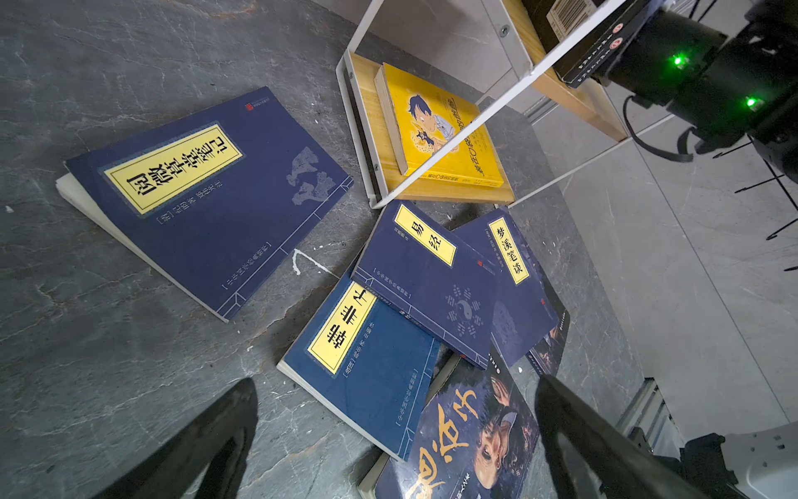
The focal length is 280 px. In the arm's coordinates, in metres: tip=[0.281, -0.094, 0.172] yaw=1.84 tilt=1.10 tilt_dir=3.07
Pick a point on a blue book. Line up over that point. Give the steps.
Blue book: pixel (361, 357)
Where the gripper would land: (277, 408)
Offset right in the picture ≈ 0.061 m
Offset up in the picture ≈ 0.036 m
Picture right, in the arm's axes = (cos(yaw), sin(yaw)) = (cos(1.84), sin(1.84)) = (-0.266, 0.964)
Picture up, in the arm's axes = (-sin(yaw), cos(yaw)) = (-0.964, -0.266)
Move = offset right · picture right + offset up · picture up = 0.061 · (-0.266, 0.964) + 0.036 · (-0.964, -0.266) = (-0.051, 0.049) m
New position = tip + move = (0.281, -0.094) + (-0.051, 0.049) = (0.230, -0.045) m
Length of the move = √((-0.051)² + 0.049²) = 0.071 m
Already lined up (within 0.02 m)? 0.071 ≥ 0.02, so no
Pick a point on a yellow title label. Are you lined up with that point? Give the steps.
Yellow title label: pixel (153, 177)
Where the gripper would land: (277, 408)
Offset right in the picture ≈ -0.118 m
Offset up in the picture ≈ 0.131 m
Picture right, in the arm's axes = (cos(yaw), sin(yaw)) = (cos(1.84), sin(1.84)) = (-0.266, 0.964)
Picture up, in the arm's axes = (-sin(yaw), cos(yaw)) = (-0.964, -0.266)
Move = offset right · picture right + offset up · picture up = -0.118 · (-0.266, 0.964) + 0.131 · (-0.964, -0.266) = (-0.095, -0.149) m
New position = tip + move = (0.281, -0.094) + (-0.095, -0.149) = (0.186, -0.243) m
Length of the move = √((-0.095)² + (-0.149)²) = 0.177 m
Lined up (within 0.02 m)? 0.177 ≥ 0.02, so no
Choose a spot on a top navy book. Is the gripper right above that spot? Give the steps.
Top navy book: pixel (217, 188)
Where the gripper would land: (277, 408)
Offset right in the picture ≈ -0.082 m
Offset up in the picture ≈ 0.145 m
Picture right, in the arm's axes = (cos(yaw), sin(yaw)) = (cos(1.84), sin(1.84)) = (-0.266, 0.964)
Picture up, in the arm's axes = (-sin(yaw), cos(yaw)) = (-0.964, -0.266)
Move = offset right · picture right + offset up · picture up = -0.082 · (-0.266, 0.964) + 0.145 · (-0.964, -0.266) = (-0.118, -0.118) m
New position = tip + move = (0.281, -0.094) + (-0.118, -0.118) = (0.163, -0.212) m
Length of the move = √((-0.118)² + (-0.118)²) = 0.167 m
Lined up (within 0.02 m)? 0.167 ≥ 0.02, so no
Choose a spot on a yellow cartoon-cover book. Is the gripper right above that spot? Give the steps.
Yellow cartoon-cover book: pixel (425, 113)
Where the gripper would land: (277, 408)
Offset right in the picture ≈ 0.116 m
Offset up in the picture ≈ 0.333 m
Picture right, in the arm's axes = (cos(yaw), sin(yaw)) = (cos(1.84), sin(1.84)) = (-0.266, 0.964)
Picture up, in the arm's axes = (-sin(yaw), cos(yaw)) = (-0.964, -0.266)
Move = offset right · picture right + offset up · picture up = 0.116 · (-0.266, 0.964) + 0.333 · (-0.964, -0.266) = (-0.352, 0.023) m
New position = tip + move = (0.281, -0.094) + (-0.352, 0.023) = (-0.071, -0.071) m
Length of the move = √((-0.352)² + 0.023²) = 0.353 m
Lined up (within 0.02 m)? 0.353 ≥ 0.02, so no
